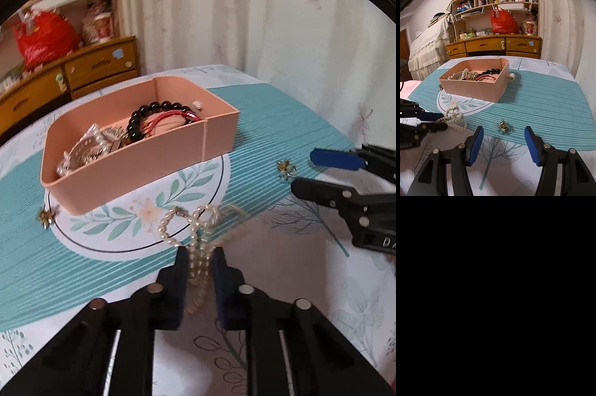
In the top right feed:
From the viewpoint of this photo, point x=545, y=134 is 12.7 centimeters away.
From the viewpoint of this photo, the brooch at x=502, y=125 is 13.5 centimeters away.
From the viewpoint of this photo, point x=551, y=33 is 39.2 centimeters away.
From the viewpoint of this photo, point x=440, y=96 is 23.0 centimeters away.
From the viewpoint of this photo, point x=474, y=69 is 30.7 centimeters away.
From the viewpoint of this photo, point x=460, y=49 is 98.3 centimeters away.
